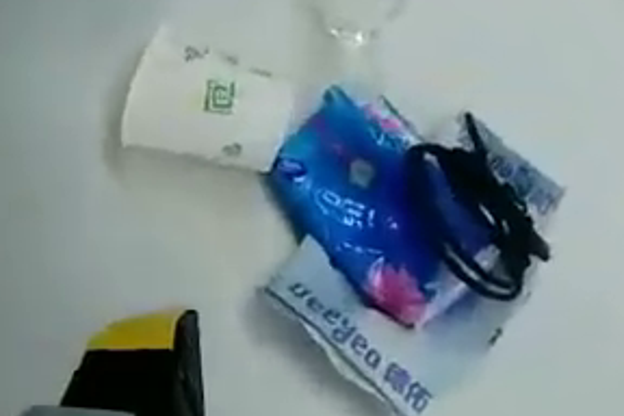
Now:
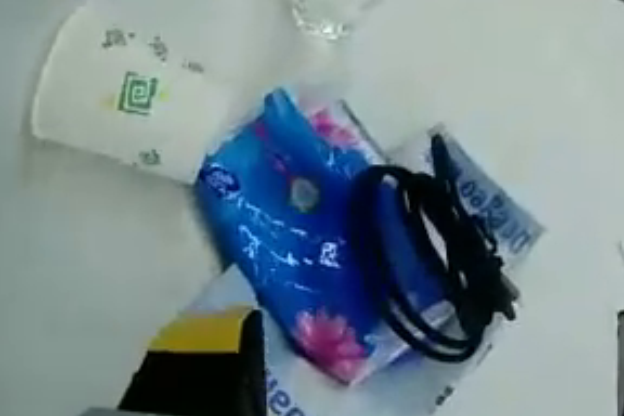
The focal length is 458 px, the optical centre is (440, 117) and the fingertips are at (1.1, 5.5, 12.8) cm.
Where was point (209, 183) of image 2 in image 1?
[280, 170]
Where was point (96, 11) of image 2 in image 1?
[173, 32]
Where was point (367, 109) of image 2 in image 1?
[403, 101]
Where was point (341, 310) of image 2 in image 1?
[403, 265]
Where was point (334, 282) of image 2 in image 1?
[395, 242]
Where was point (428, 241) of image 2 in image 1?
[473, 200]
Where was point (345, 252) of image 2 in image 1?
[402, 216]
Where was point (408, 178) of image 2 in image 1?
[445, 154]
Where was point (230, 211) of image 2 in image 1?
[301, 192]
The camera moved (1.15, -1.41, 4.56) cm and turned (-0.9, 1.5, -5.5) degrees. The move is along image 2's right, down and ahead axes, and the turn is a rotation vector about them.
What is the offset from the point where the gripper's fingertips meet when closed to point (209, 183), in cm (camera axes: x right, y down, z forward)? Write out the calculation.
Match in image 1: (280, 170)
Lens distortion: too large to triangulate
Depth: about 19.3 cm
Right of the camera: about -10.8 cm
Down from the camera: about 3.1 cm
From the fingertips = (right, down, depth) - fingertips = (-10.8, 3.1, 19.3) - (1.1, 5.5, 12.8) = (-11.9, -2.4, 6.5) cm
Between the fingers? no
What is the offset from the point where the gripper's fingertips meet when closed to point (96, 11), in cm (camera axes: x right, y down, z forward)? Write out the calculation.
Match in image 1: (173, 32)
Lens distortion: too large to triangulate
Depth: about 15.4 cm
Right of the camera: about -15.0 cm
Down from the camera: about -4.6 cm
From the fingertips = (right, down, depth) - fingertips = (-15.0, -4.6, 15.4) - (1.1, 5.5, 12.8) = (-16.1, -10.1, 2.6) cm
Between the fingers? no
